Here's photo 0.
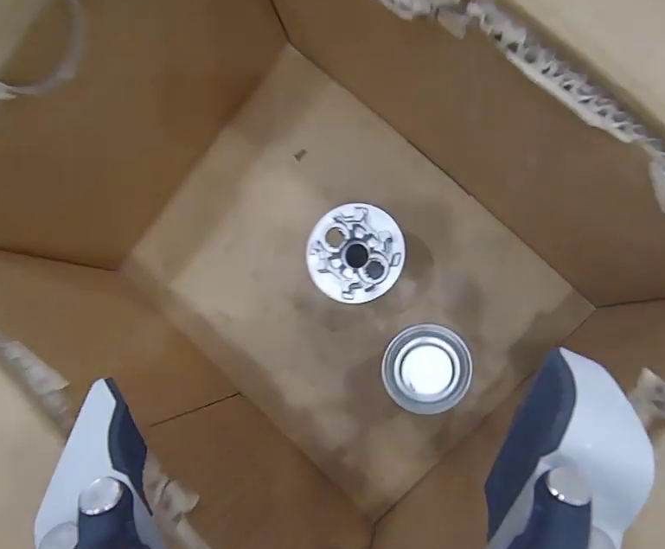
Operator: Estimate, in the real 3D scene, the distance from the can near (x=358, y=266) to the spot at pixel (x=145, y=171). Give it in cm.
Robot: 17.1 cm
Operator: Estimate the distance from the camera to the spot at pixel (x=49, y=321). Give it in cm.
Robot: 22.8 cm
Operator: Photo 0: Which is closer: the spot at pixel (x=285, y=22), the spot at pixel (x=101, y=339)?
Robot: the spot at pixel (x=101, y=339)
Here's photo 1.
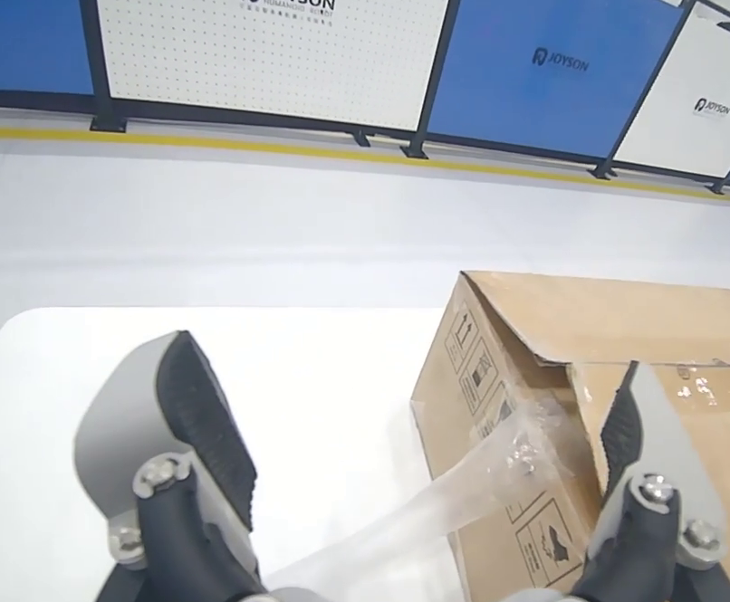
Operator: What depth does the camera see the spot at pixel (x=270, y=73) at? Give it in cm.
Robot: 213.1 cm
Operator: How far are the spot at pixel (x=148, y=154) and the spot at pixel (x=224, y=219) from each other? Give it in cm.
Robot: 57.7 cm
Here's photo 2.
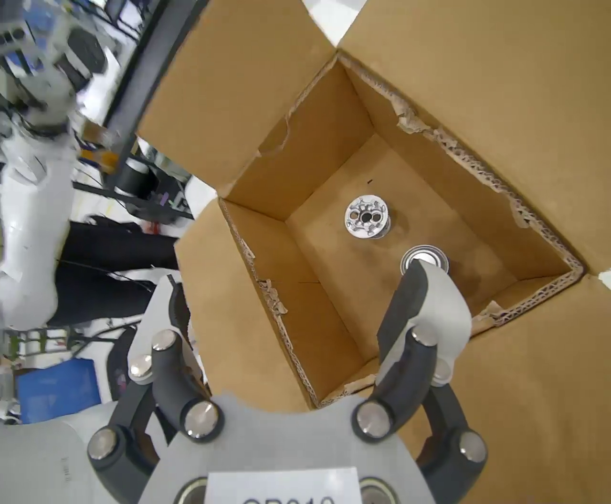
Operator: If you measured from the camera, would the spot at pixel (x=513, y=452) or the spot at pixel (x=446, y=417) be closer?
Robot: the spot at pixel (x=446, y=417)
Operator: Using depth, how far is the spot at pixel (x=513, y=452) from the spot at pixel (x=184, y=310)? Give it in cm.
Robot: 20.1 cm
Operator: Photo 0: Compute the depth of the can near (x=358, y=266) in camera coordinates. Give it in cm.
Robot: 25.4 cm
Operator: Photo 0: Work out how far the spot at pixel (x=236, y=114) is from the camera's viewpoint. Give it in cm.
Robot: 34.4 cm
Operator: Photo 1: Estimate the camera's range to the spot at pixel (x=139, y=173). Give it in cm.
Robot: 186.6 cm
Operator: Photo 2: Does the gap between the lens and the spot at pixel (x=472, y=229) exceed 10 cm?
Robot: yes
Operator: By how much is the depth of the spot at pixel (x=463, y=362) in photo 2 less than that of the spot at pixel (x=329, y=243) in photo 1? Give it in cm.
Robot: 157.3 cm
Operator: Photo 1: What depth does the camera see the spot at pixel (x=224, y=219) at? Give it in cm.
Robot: 172.3 cm
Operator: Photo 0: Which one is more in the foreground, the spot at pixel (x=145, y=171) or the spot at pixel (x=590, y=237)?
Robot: the spot at pixel (x=590, y=237)
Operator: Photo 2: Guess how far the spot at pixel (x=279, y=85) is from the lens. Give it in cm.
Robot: 26.4 cm
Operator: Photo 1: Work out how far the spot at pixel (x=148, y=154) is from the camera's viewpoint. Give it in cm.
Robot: 199.0 cm
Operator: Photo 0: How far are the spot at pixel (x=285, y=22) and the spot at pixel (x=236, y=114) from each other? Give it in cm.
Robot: 7.5 cm
